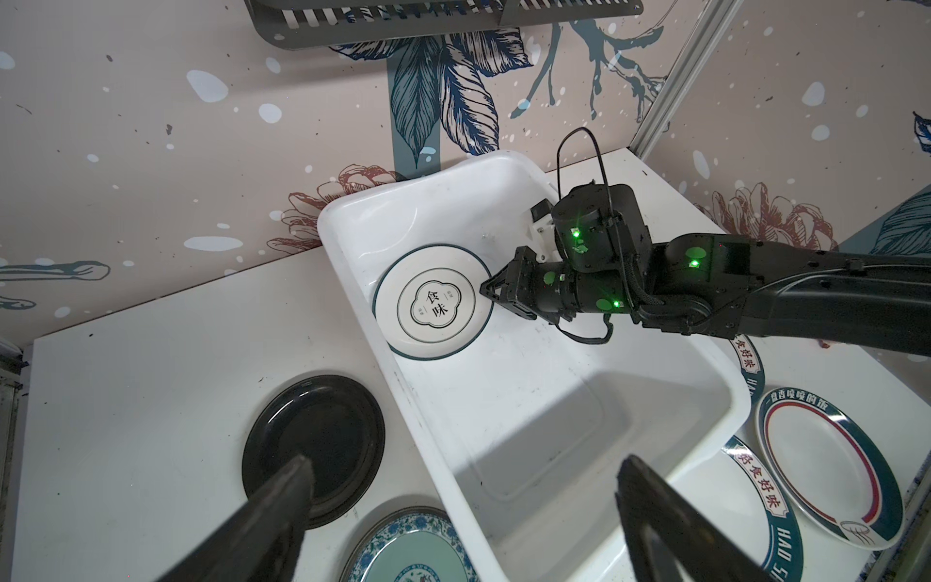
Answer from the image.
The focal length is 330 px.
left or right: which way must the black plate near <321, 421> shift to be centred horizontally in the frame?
right

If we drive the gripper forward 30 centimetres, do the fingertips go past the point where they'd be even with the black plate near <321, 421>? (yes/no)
yes

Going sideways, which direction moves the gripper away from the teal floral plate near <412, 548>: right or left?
right

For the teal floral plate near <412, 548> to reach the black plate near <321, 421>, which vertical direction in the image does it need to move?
up

